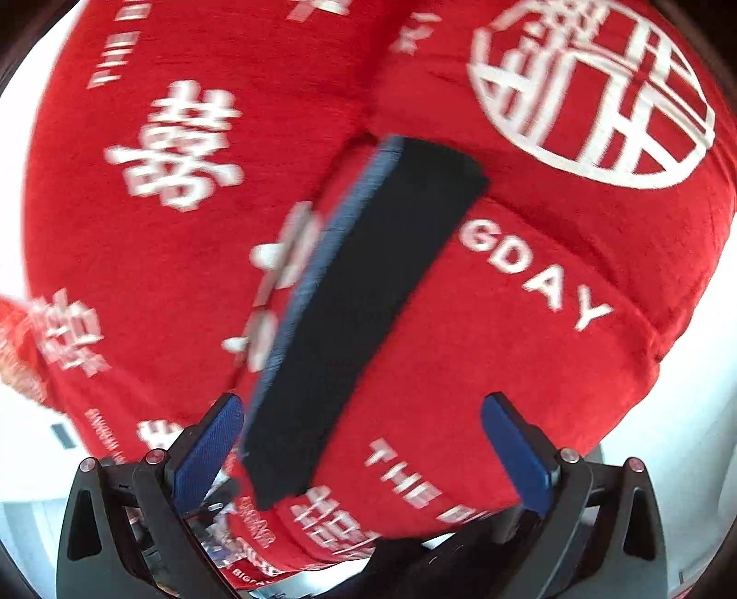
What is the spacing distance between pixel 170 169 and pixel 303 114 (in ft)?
0.63

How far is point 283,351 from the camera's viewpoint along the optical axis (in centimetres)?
40.3

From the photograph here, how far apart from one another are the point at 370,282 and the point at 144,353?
0.46m

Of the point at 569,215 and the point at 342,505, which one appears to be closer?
the point at 569,215

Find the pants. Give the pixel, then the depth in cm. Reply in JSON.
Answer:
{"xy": [359, 294], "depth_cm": 30.0}

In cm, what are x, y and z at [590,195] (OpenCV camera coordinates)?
(18.6, -9.6, 15.9)

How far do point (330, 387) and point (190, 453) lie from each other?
0.26 metres

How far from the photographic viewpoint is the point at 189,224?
1.089ft

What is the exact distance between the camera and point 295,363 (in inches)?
15.07

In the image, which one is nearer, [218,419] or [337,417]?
[218,419]

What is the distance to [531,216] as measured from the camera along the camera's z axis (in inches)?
8.12

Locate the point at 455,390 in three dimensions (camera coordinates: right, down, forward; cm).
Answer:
(8.8, 7.1, 24.8)

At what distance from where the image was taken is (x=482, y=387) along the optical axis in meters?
0.23

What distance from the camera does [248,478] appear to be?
1.838 feet

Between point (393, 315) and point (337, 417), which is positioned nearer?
point (393, 315)

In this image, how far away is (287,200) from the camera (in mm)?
353

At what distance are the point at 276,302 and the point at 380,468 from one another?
29.6 cm

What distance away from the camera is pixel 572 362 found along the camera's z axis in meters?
0.18
